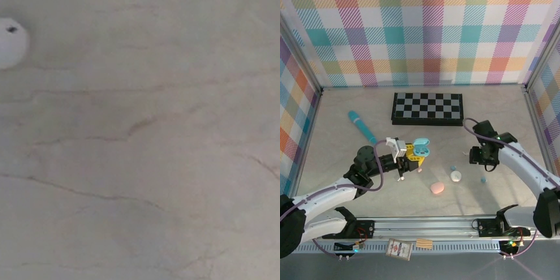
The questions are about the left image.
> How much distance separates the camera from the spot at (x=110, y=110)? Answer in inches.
About 6.9 inches
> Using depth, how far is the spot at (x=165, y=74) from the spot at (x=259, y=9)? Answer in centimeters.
About 3.7 centimeters
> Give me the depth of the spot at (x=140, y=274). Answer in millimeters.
About 180 millimeters
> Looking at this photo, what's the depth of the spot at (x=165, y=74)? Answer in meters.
About 0.176 meters
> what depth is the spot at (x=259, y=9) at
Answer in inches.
About 6.9 inches
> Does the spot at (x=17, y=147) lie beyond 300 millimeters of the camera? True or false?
False
